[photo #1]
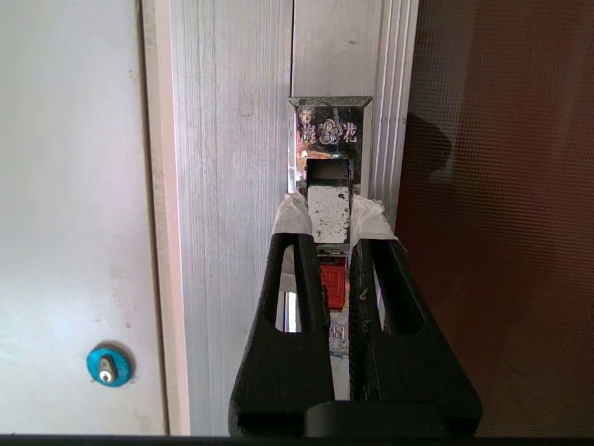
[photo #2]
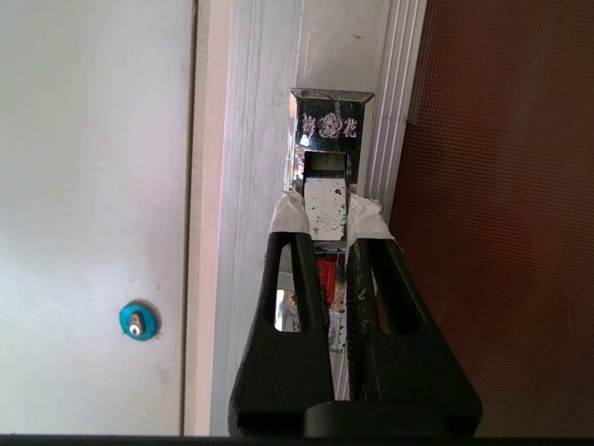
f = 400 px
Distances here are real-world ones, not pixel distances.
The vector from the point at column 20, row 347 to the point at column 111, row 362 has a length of 5 inches.
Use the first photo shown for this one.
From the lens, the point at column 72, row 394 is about 17 inches away.
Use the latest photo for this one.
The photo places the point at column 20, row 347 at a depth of 19 inches.
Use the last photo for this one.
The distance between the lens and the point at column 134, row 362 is 18 inches.
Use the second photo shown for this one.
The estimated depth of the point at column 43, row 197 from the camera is 16 inches.
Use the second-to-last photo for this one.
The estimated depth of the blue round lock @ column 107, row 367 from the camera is 16 inches.
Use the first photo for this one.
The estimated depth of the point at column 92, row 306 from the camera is 15 inches.
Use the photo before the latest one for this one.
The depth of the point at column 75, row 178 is 14 inches.
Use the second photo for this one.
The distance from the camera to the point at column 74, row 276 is 17 inches.
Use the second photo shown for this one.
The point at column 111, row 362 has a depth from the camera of 18 inches.
